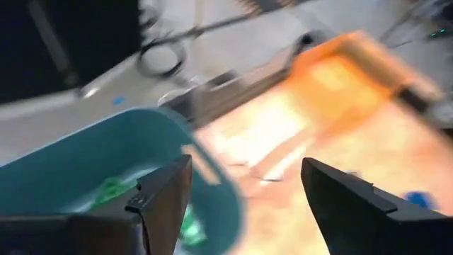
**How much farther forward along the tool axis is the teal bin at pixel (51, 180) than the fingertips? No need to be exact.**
around 0.12 m

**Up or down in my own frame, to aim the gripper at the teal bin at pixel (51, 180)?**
down

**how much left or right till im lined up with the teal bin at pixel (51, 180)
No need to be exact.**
0.21 m left

